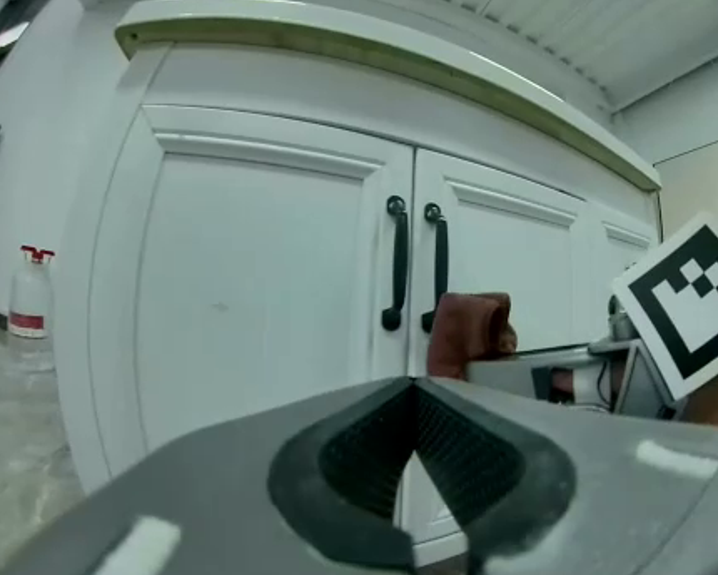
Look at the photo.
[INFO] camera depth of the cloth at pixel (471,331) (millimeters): 169
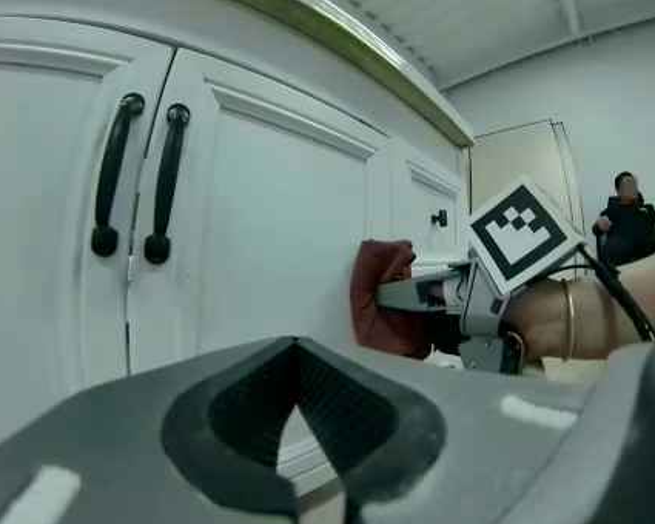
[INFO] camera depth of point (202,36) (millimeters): 133
